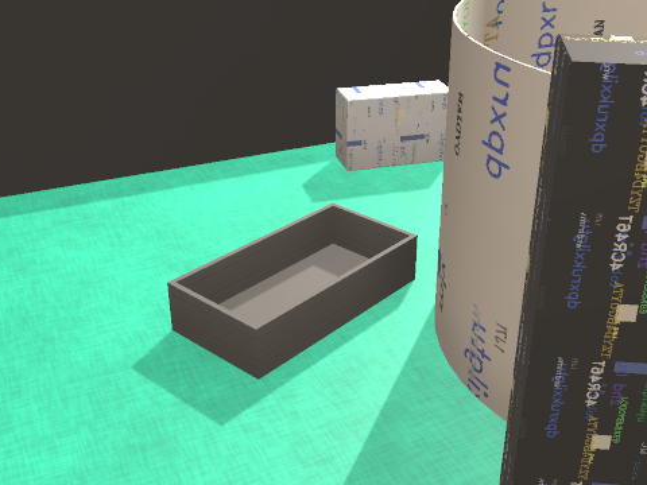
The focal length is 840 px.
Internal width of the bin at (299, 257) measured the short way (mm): 59
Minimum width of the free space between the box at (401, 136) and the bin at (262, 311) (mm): 116
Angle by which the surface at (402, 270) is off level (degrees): 90
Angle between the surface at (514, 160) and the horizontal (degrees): 90
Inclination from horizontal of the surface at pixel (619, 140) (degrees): 90
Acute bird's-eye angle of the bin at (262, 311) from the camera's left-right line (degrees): 48
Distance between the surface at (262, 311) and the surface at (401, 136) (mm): 230
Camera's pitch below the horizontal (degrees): 28
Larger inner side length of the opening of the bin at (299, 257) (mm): 122
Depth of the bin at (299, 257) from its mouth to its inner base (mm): 26
